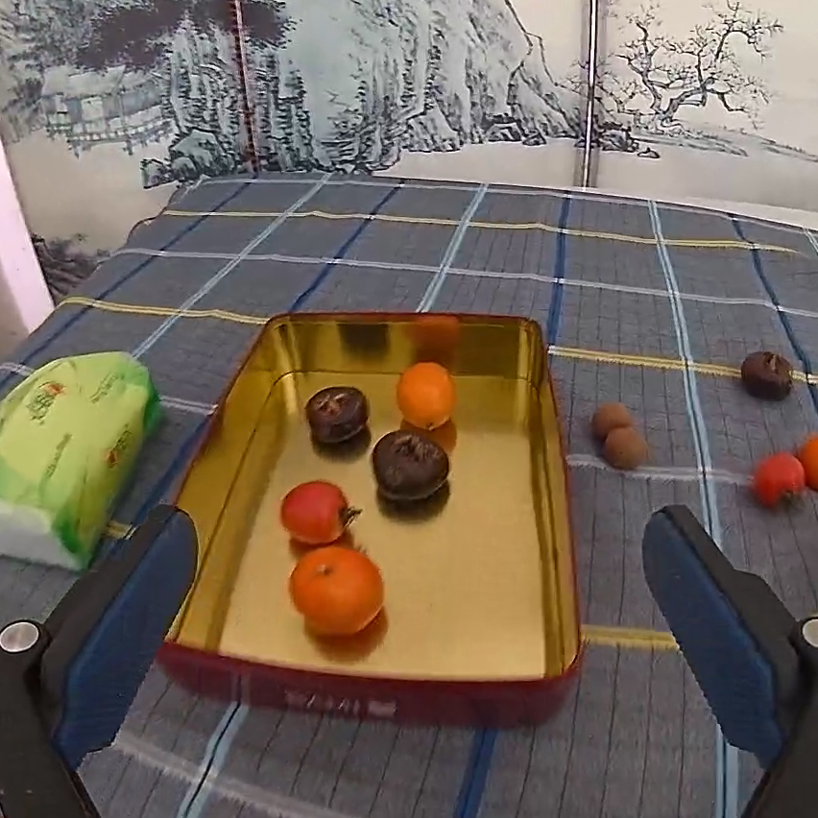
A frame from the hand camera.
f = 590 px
comparing the red fruit at pixel (315, 511) and the green packet, the one that's actually smaller is the red fruit.
In order to be centred horizontally, the green packet would have to be shifted to the right.
The move from the red fruit at pixel (315, 511) to the green packet at pixel (48, 468) in camera left/right, up/down and forward/back is 0.14 meters to the left, 0.02 meters up and 0.02 meters back.
